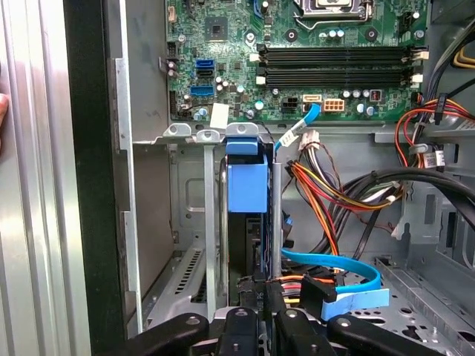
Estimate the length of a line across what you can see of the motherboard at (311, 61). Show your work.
True span ≈ 24.1 cm
Opposite edges: (166, 61), (423, 61)
Span in pixels = 423 - 166 = 257 px
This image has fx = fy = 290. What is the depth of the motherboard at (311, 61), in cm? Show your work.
Depth = focal length · true span / span in pixels = 290 · 24.1 / 257 = 27.2 cm
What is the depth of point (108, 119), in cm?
14.2
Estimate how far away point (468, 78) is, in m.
0.285
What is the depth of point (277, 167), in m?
0.167
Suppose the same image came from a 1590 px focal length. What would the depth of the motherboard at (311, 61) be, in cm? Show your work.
Depth = focal length · true span / span in pixels = 1590 · 24.1 / 257 = 149.1 cm
